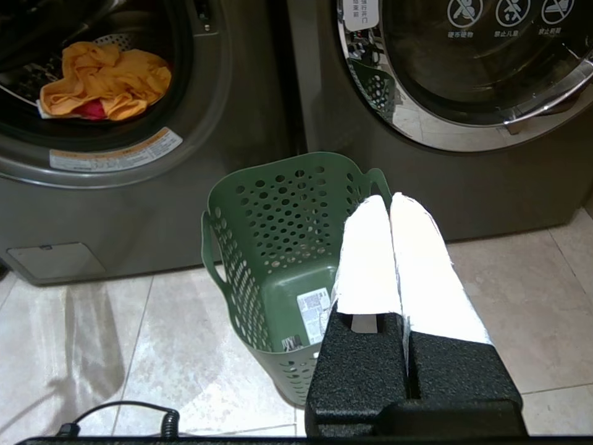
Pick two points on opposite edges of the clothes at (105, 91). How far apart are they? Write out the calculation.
Actual size ≈ 15.5 cm
Endpoints: (104, 119), (108, 44)
Size in the image = √((108 - 104)² + (119 - 44)²) = 75 px
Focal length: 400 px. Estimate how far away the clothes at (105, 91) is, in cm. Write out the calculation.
Distance from the camera = focal length × actual size / size in the image = 400 × 15.5 / 75 = 82.7 cm
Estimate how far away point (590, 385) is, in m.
0.77
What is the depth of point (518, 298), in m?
0.90
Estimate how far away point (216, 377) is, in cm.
79.7
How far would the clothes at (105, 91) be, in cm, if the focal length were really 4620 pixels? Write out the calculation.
Distance from the camera = focal length × actual size / size in the image = 4620 × 15.5 / 75 = 954.8 cm
